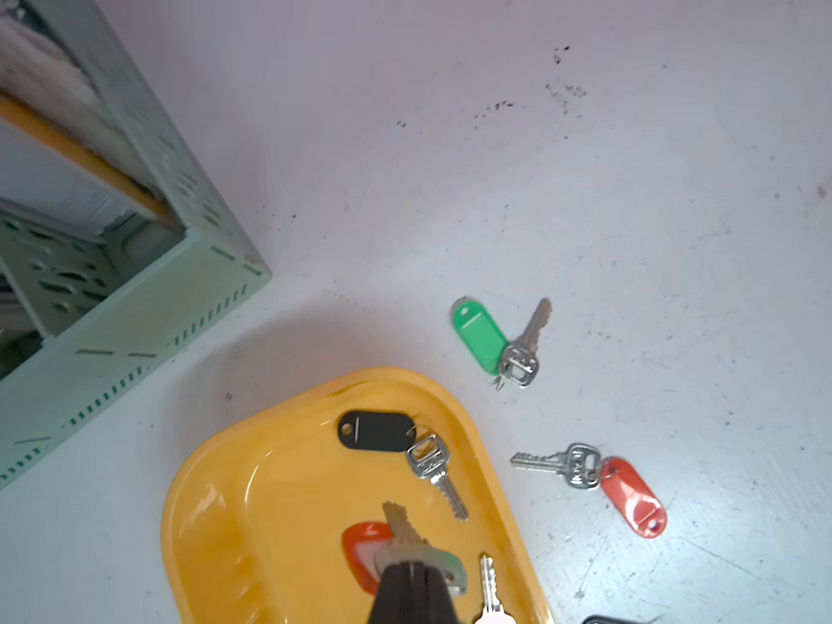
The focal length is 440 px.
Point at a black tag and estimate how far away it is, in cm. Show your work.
Position in the image: (367, 430)
Edge pixels: (336, 429), (413, 433)
Size in the image = √((413 - 336)² + (433 - 429)²) = 77 px
Physical size ≈ 4.8 cm
Depth = focal length × physical size / size in the image = 440 × 4.8 / 77 = 27.4 cm
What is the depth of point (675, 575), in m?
0.261
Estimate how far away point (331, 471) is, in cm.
27.3
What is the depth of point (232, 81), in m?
0.294
